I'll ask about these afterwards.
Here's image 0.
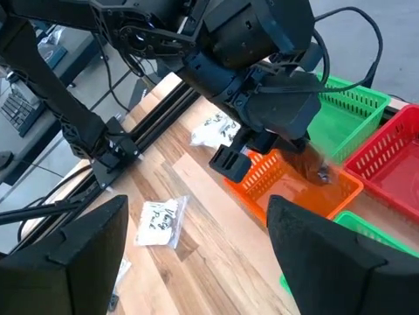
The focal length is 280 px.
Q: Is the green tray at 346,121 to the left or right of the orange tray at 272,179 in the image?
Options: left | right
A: right
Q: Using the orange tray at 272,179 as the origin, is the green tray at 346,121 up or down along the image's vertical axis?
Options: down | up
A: up
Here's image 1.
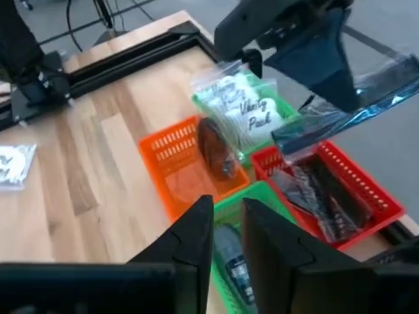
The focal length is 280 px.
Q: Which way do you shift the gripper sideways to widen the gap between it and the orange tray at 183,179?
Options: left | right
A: right
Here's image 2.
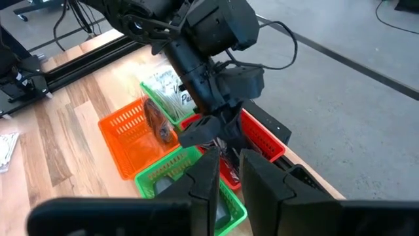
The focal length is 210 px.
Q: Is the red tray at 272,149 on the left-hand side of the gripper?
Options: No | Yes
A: No
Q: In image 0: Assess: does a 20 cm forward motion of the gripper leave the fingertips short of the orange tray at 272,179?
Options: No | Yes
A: Yes
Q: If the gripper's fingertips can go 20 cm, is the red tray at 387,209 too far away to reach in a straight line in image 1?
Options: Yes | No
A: Yes
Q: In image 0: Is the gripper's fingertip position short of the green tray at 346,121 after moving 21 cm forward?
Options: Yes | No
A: Yes
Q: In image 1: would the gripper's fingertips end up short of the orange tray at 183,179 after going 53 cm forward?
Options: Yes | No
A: No
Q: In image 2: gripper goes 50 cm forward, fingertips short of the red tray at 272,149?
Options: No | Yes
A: No
